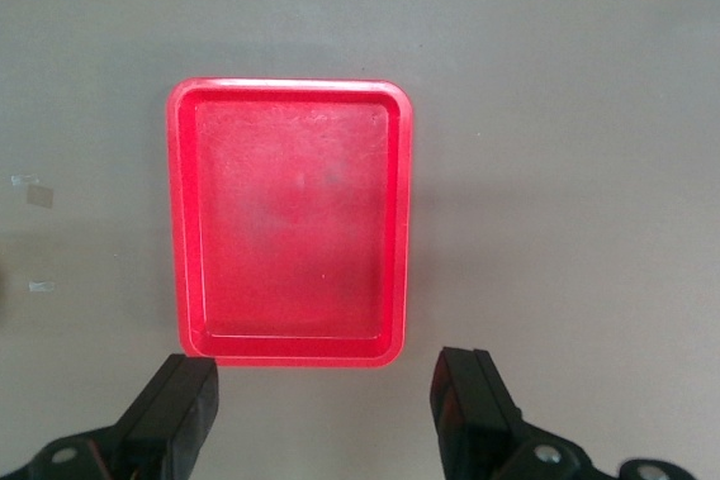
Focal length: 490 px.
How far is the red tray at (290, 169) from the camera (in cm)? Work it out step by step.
Actual span ~ 33.0 cm
Edge pixels: (286, 365), (290, 80)
Span in the image = sqrt((290 - 286)**2 + (365 - 80)**2) = 285 px
Distance = focal length * actual span / span in the image = 490 * 33.0 / 285 = 56.7 cm
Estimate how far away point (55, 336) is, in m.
0.604
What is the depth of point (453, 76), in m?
0.549
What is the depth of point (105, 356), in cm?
61.0
